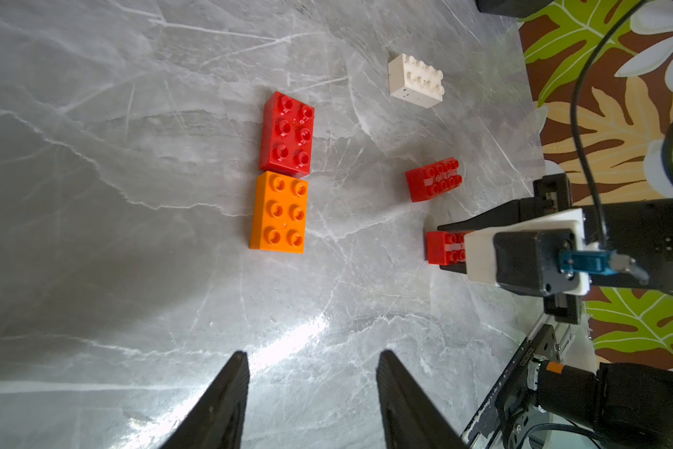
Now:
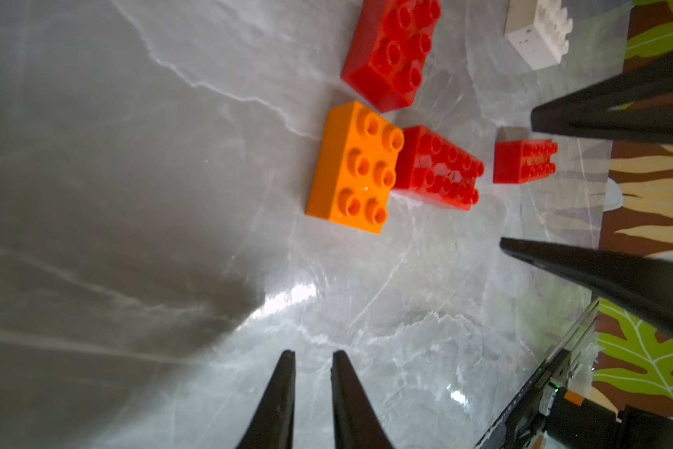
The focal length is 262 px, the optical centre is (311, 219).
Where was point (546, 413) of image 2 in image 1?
[534, 387]
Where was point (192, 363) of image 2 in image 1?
[183, 388]
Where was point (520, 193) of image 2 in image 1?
[445, 201]
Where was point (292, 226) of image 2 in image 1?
[239, 278]
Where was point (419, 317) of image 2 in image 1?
[368, 322]
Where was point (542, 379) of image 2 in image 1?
[526, 357]
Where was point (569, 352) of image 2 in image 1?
[552, 326]
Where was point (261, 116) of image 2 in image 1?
[203, 213]
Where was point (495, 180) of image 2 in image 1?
[413, 200]
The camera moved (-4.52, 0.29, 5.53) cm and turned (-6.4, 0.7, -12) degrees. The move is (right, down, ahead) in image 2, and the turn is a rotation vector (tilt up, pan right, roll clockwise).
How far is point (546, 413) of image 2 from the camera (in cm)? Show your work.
Match in image 1: (534, 387)
Lens distortion: small, but non-square pixels can throw off triangulation
Estimated depth ≈ 33.9 cm
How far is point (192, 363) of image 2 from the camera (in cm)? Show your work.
Match in image 1: (183, 388)
Lens distortion: small, but non-square pixels can throw off triangulation
Estimated depth ≈ 10.3 cm
